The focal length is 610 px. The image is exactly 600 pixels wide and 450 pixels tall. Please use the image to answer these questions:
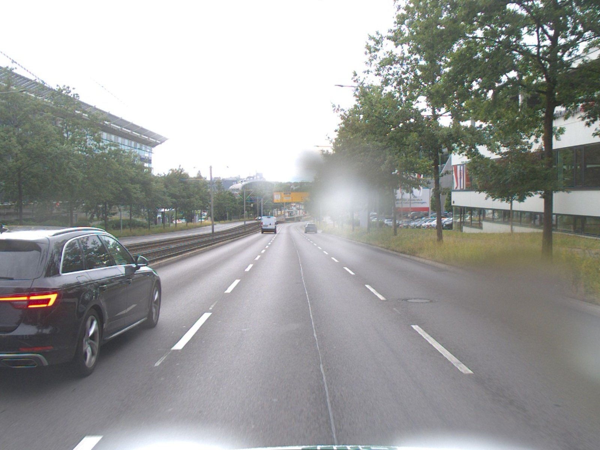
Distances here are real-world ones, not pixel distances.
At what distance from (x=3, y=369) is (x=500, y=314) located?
7.83 metres

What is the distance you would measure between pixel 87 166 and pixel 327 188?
28.4 metres

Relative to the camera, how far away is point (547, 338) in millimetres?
8066

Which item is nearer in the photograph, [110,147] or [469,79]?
[469,79]

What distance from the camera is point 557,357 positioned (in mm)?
6827

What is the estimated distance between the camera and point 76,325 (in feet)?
18.7

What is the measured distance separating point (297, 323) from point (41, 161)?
45889mm

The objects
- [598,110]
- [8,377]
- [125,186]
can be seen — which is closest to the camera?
[8,377]

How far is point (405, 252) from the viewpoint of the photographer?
28.0m

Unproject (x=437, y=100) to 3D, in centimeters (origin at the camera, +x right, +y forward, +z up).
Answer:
(352, 1543, 305)

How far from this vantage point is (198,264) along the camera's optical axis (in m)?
21.9

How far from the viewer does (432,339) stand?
801 centimetres

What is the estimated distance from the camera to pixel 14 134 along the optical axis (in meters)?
49.3

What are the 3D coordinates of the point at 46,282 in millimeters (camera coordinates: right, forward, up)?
(-2179, 5280, -470)

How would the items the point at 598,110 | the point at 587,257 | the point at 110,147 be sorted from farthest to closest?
the point at 110,147
the point at 587,257
the point at 598,110

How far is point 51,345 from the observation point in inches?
200

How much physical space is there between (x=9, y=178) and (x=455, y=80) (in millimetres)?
43755

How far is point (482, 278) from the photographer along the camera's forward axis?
641 inches

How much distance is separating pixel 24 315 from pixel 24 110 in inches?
1987

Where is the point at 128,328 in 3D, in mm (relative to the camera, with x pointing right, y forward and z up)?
(-2051, 7306, -1175)

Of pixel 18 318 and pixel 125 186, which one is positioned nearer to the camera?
pixel 18 318

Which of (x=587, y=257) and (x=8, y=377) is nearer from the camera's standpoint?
(x=8, y=377)

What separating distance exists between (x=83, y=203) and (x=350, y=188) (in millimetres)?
28827
